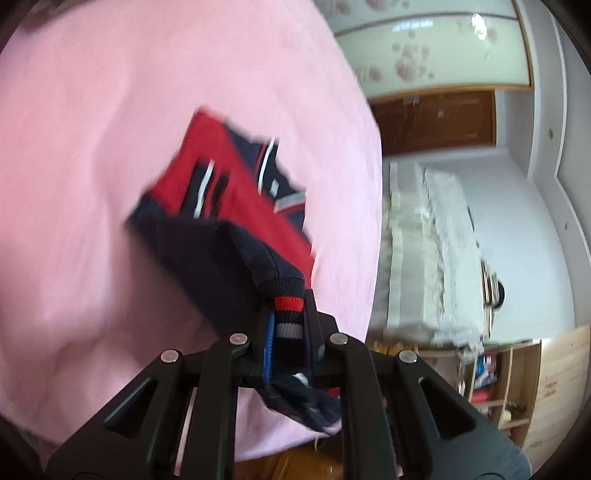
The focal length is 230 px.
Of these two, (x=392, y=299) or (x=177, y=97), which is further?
(x=392, y=299)

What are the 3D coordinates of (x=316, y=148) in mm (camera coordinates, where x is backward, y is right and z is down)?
(-568, 69, -237)

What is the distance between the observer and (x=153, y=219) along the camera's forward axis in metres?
0.194

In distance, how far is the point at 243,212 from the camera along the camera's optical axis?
0.321m

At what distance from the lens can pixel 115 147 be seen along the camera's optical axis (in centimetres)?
17.0

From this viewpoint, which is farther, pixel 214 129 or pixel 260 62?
pixel 260 62

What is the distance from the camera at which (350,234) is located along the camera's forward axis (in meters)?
0.749

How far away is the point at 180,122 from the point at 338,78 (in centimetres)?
93.3

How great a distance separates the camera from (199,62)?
0.252 meters

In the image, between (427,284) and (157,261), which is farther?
(427,284)

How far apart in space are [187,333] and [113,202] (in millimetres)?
170

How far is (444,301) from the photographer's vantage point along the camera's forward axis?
1300 mm

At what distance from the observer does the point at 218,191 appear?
0.285 metres

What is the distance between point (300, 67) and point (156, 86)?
1.639ft

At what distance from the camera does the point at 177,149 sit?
0.239 meters

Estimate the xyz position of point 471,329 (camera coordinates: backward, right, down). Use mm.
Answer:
(-1166, 1321, 676)

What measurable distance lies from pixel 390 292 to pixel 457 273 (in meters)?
0.608

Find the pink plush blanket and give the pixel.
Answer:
(110, 110)
